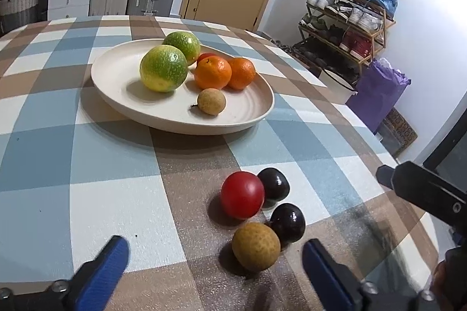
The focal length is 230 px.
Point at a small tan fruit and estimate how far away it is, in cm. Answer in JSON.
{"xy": [211, 101], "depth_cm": 23.7}
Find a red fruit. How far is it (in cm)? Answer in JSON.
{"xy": [242, 195], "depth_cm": 16.1}
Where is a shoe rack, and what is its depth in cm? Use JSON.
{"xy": [348, 17], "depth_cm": 124.1}
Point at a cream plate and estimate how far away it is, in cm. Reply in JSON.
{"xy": [110, 73], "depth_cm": 24.9}
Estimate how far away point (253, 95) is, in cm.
30.7
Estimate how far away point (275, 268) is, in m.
0.16
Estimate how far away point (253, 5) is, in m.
2.36
